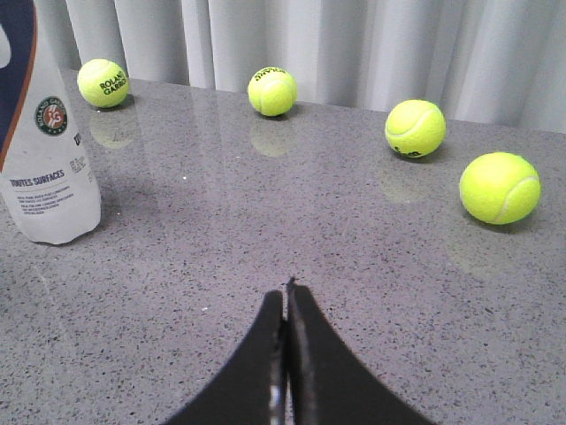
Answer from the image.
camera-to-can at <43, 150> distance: 33.9 centimeters
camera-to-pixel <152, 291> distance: 34.3 centimeters
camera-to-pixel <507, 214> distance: 39.1 centimeters
